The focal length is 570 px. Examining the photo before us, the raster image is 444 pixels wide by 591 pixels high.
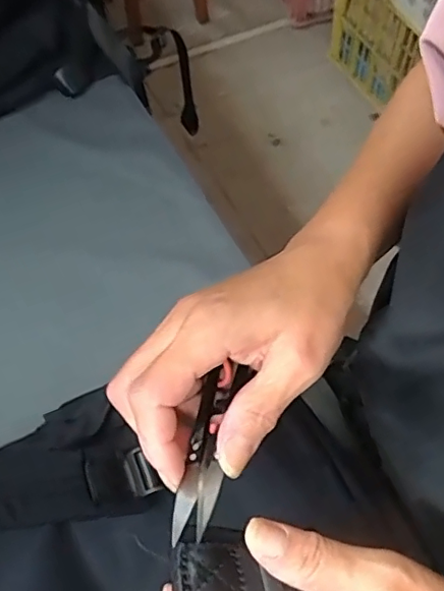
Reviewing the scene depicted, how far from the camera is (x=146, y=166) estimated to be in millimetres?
615

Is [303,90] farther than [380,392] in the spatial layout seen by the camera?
Yes

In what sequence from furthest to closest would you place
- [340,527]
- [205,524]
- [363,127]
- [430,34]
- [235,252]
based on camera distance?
[363,127] > [235,252] > [340,527] > [430,34] > [205,524]

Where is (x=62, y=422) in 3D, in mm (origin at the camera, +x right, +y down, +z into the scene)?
(-112, 92, 407)

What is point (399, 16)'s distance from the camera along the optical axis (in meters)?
1.530

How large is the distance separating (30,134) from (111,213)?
13.1 centimetres

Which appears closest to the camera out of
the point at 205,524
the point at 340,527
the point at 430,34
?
the point at 205,524

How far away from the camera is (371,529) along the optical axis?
371 millimetres

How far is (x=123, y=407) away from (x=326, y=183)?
1.707 meters

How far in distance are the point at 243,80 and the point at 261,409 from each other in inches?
73.46

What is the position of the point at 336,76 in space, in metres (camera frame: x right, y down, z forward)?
(0.380, -0.699, 1.926)

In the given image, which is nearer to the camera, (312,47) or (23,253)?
(23,253)

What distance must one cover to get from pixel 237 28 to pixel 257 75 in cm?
20.2

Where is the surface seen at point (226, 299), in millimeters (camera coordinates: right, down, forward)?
(2, 3, 229)

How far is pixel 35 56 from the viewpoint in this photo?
63.9 centimetres

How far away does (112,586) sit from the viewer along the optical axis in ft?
1.135

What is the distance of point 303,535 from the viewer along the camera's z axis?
19.8 centimetres

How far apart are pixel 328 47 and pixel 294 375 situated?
1948 mm

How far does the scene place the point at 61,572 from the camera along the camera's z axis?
0.344 m

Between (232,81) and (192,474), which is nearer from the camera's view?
(192,474)

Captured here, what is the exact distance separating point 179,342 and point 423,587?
127 millimetres

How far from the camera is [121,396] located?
0.774 feet

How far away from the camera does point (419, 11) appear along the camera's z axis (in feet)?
4.909
